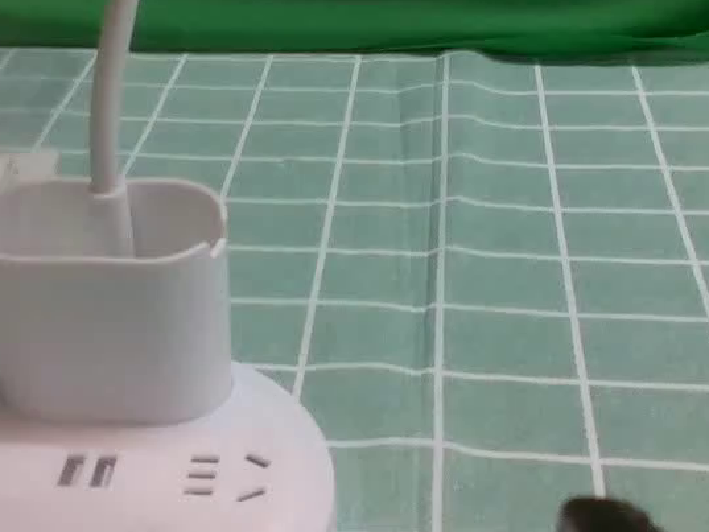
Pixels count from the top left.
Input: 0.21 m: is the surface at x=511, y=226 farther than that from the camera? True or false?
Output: True
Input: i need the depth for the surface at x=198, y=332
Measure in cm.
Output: The camera is 33.1 cm from the surface at x=198, y=332.
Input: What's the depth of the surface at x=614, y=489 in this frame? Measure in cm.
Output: Roughly 36.2 cm from the viewpoint.
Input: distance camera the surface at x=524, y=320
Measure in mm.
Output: Roughly 433 mm.
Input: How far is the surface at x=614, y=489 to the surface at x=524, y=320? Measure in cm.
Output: I get 8.7 cm.
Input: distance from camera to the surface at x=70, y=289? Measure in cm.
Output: Looks like 31.9 cm.
